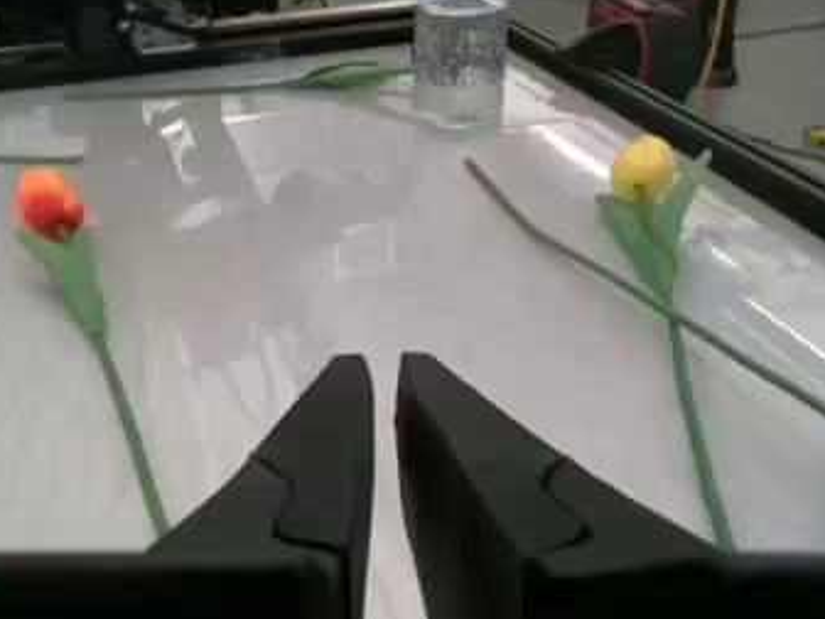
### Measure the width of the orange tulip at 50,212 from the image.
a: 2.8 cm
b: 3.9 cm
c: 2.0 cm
b

